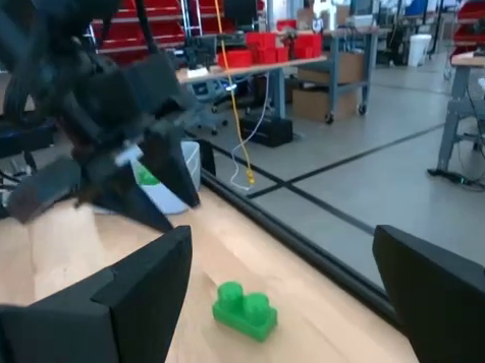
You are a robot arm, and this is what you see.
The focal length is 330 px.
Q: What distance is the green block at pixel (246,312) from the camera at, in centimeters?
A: Looking through the camera, the green block at pixel (246,312) is about 32.2cm away.
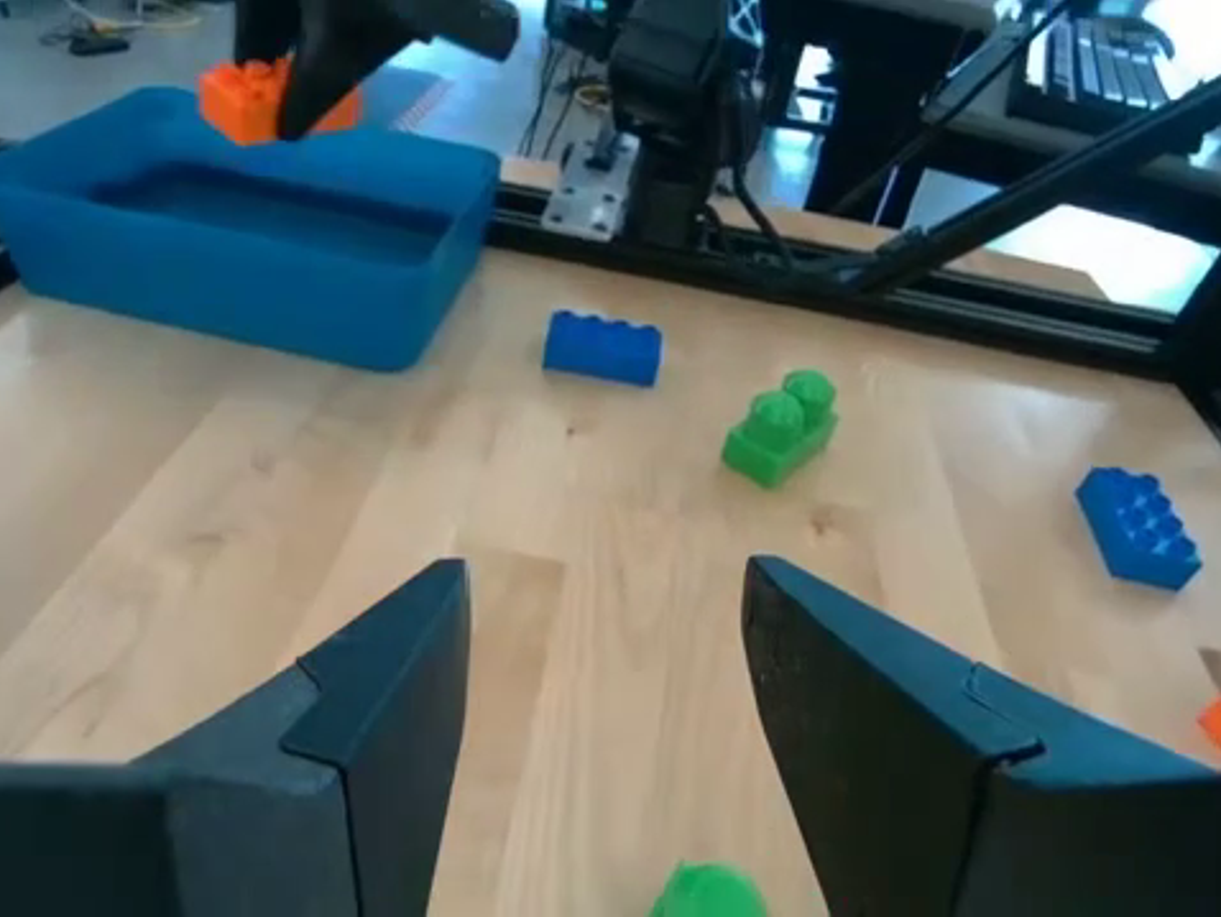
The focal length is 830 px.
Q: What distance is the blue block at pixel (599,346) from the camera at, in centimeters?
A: Looking through the camera, the blue block at pixel (599,346) is about 46.0cm away.
